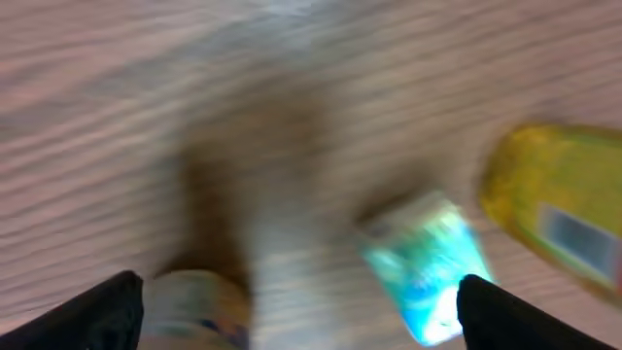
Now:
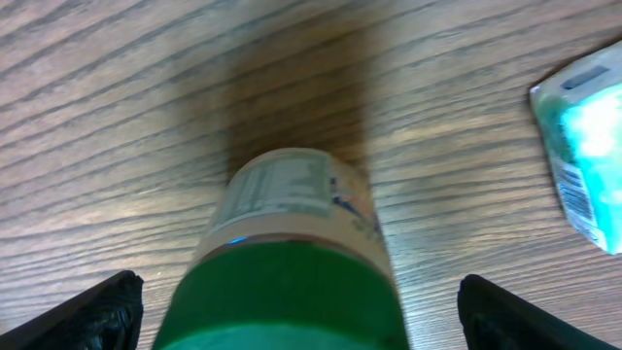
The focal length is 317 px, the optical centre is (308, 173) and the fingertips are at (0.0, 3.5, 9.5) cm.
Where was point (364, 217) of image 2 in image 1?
[224, 332]
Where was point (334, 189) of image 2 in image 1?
[205, 310]
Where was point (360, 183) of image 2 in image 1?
[238, 297]
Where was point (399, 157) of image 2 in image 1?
[285, 271]
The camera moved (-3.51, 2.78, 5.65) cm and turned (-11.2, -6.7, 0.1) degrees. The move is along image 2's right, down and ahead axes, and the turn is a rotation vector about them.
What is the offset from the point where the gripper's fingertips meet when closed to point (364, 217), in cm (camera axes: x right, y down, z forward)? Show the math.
In image 1: (224, 332)
Lens distortion: small
With the camera's turn undone = (224, 332) rotated by (11.2, 6.7, -0.1) degrees = (267, 258)
Shift in x = 267 − 364 = -97 px
Pixels from centre = 267 − 308 = -41 px
Depth = (focal length × move right − pixels from centre × move ahead) / shift = (317 × (-3.51) − (-41) × 5.65) / (-97) = (-1112.67 − (-231.65)) / (-97) = -881.02 / (-97) = 9.1 cm
Right of the camera = (x − centre x) × depth / focal length = (364 − 308) × 9.1 / 317 = 1.6 cm
Down from the camera = (y − centre y) × depth / focal length = (217 − 173) × 9.1 / 317 = 1.3 cm
Offset = (right, down, depth) − fingertips = (1.6, 1.3, 9.1) − (0.0, 3.5, 9.5) = (1.6, -2.2, -0.4) cm
Would closing now pinch that exact spot? no
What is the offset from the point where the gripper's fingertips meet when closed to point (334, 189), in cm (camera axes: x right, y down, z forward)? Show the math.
In image 1: (205, 310)
Lens distortion: small
With the camera's turn undone = (205, 310) rotated by (11.2, 6.7, -0.1) degrees = (250, 239)
Shift in x = 250 − 334 = -84 px
Pixels from centre = 250 − 308 = -58 px
Depth = (focal length × move right − pixels from centre × move ahead) / shift = (317 × (-3.51) − (-58) × 5.65) / (-84) = (-1112.67 − (-327.7)) / (-84) = -784.97 / (-84) = 9.3 cm
Right of the camera = (x − centre x) × depth / focal length = (334 − 308) × 9.3 / 317 = 0.8 cm
Down from the camera = (y − centre y) × depth / focal length = (189 − 173) × 9.3 / 317 = 0.5 cm
Offset = (right, down, depth) − fingertips = (0.8, 0.5, 9.3) − (0.0, 3.5, 9.5) = (0.8, -3.0, -0.2) cm
Would closing now pinch that exact spot? no
